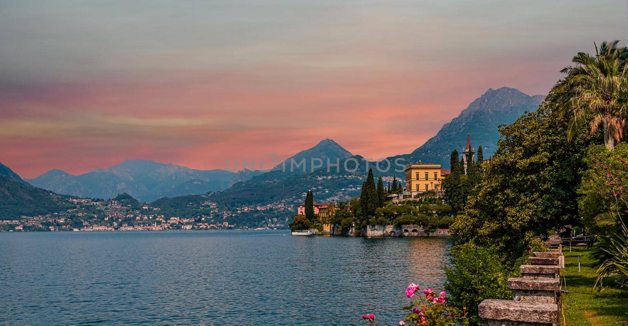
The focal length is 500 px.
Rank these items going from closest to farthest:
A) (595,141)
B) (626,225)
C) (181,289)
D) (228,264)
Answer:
(626,225)
(595,141)
(181,289)
(228,264)

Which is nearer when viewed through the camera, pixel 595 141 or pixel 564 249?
pixel 595 141

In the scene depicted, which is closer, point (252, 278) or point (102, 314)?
point (102, 314)

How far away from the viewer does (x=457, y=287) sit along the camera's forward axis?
22.2m

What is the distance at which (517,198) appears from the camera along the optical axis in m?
34.1

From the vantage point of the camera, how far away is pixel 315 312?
117ft

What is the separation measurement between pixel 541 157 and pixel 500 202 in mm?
4234

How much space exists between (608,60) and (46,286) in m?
56.9

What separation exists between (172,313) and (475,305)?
938 inches

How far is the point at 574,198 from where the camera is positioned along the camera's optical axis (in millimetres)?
32250

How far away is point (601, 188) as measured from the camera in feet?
74.3

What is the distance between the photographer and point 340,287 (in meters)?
48.0

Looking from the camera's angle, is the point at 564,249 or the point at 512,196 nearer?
the point at 512,196

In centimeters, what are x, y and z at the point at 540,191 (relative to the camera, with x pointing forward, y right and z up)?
(3312, 1498, -191)

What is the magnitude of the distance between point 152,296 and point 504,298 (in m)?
34.2

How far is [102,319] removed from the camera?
114ft

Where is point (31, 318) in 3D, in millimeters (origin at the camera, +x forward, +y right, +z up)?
(36406, -20487, -11277)

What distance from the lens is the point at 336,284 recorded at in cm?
5003

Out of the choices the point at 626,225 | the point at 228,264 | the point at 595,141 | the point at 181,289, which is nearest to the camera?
the point at 626,225

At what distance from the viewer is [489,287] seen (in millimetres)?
20719

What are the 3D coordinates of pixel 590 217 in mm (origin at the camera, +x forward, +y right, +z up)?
(24500, 13538, -2677)

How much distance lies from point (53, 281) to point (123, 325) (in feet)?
107

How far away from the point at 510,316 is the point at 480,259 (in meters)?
14.7
